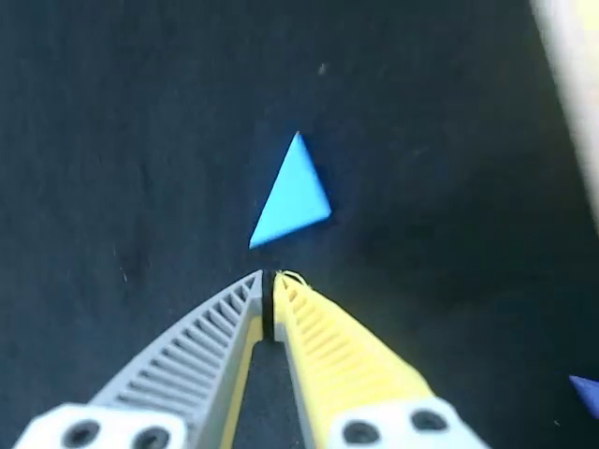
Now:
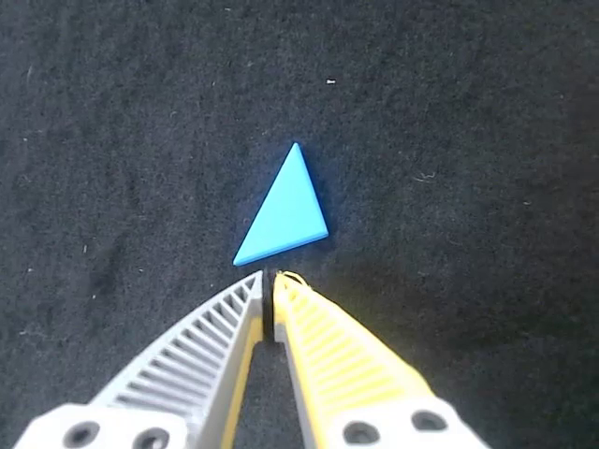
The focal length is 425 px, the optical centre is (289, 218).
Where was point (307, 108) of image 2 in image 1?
[305, 93]
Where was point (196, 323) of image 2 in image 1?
on the gripper
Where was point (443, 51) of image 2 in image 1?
[430, 29]
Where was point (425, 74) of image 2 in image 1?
[414, 52]
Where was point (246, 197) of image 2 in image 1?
[255, 182]
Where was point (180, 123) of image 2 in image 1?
[187, 115]
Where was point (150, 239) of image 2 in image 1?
[171, 226]
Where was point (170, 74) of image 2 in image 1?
[173, 68]
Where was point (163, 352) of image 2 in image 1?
on the gripper
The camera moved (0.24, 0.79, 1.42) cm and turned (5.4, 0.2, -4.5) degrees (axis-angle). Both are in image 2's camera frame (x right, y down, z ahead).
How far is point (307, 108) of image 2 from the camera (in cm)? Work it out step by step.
Same point in image 1: (305, 93)
Lens distortion: small
With the camera's turn undone = (305, 93) rotated by (-5.4, -0.2, 4.5) degrees = (311, 137)
Parallax in y = 137 − 108 = 29 px
Pixels from centre = 137 − 218 = -81 px
Depth = (focal length × move down − pixels from centre × move ahead) / parallax = (425 × 0.79 − (-81) × 1.42) / 29 = (335.75 − (-115.02)) / 29 = 450.77 / 29 = 15.5 cm
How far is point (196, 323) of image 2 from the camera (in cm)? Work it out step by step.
Same point in image 1: it moves with the camera, so can't triangulate
Estimated depth ≈ 10.6 cm
